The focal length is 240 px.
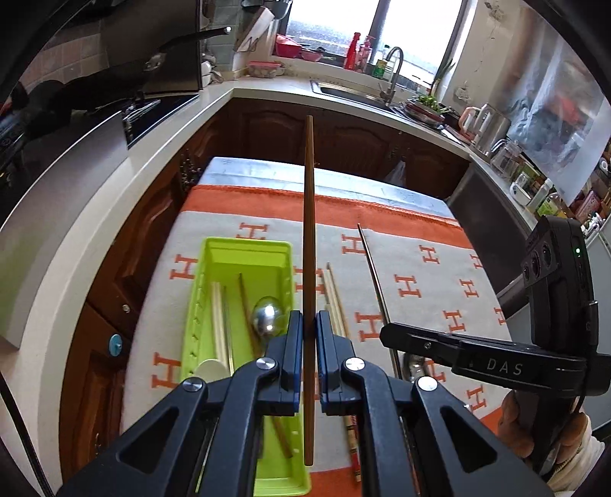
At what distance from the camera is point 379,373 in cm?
7.3

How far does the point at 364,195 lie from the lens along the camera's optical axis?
1.697 ft

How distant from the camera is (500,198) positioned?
2.210 ft

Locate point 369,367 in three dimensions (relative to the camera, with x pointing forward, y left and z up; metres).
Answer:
(0.077, -0.024, -0.039)

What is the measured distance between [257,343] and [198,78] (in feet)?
2.650

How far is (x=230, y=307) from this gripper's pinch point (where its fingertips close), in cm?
18.2

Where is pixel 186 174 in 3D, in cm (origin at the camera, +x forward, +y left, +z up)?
(50.5, 29.3, 21.0)

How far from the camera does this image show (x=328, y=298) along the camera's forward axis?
1.055 feet

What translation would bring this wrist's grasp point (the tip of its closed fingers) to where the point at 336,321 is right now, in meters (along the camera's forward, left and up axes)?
(0.172, -0.042, -0.047)

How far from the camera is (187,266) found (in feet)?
1.007

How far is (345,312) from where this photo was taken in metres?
0.316

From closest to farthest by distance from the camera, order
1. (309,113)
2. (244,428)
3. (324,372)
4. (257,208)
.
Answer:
(244,428), (324,372), (257,208), (309,113)

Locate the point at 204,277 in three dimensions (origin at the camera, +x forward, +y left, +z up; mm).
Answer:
(281, 127, -23)

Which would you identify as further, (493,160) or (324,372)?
(493,160)

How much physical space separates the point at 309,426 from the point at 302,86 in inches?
43.36

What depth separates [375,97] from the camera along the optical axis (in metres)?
1.058

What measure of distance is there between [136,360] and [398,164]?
1087 mm

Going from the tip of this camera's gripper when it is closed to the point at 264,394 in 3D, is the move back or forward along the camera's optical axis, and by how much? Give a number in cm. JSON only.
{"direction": "back", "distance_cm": 6.2}

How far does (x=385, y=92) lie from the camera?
1002 millimetres

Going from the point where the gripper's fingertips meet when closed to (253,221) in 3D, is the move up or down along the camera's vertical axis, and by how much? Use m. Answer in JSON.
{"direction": "up", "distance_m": 0.100}

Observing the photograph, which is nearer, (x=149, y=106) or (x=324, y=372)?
(x=324, y=372)

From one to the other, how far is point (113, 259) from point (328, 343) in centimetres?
34.0

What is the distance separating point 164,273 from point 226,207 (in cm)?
16.4

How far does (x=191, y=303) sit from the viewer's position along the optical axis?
0.756 feet

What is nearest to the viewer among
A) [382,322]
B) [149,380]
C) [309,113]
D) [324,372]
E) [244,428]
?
[244,428]

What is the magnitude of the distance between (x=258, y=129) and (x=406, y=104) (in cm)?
77.1

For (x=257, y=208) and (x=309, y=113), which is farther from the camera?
(x=309, y=113)
